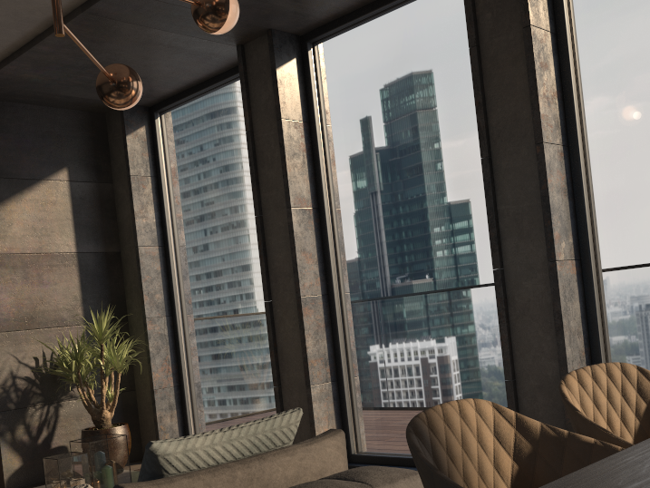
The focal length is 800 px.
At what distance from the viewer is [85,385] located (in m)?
6.24

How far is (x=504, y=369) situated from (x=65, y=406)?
383 cm

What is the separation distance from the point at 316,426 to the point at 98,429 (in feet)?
6.39

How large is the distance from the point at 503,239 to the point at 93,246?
3.88m

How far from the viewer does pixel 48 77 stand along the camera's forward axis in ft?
19.9

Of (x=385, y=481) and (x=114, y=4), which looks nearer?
(x=385, y=481)

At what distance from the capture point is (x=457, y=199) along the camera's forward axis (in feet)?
15.8

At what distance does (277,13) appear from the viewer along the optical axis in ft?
17.3

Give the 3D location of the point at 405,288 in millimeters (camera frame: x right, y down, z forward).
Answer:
(516, 287, 5103)

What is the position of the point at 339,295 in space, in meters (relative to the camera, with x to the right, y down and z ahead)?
(0.10, 0.35, 5.52)

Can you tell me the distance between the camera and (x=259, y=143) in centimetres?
568

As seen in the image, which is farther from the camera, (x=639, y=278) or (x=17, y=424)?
(x=17, y=424)

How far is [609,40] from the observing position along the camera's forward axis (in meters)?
4.14

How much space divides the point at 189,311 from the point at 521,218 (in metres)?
3.44

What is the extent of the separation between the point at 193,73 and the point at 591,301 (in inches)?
141

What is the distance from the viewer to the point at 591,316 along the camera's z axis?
415 centimetres

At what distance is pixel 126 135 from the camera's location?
6.85 m

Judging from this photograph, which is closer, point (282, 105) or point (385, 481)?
point (385, 481)

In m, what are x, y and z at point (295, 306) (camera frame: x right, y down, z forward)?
(-0.20, 0.42, 5.44)

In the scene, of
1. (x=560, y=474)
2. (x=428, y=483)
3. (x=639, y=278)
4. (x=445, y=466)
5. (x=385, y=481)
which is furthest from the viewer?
(x=639, y=278)

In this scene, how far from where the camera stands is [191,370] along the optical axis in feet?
22.2

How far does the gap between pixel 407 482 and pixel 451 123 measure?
3.04m

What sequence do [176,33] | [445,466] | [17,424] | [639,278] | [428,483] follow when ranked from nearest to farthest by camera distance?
[428,483]
[445,466]
[639,278]
[176,33]
[17,424]
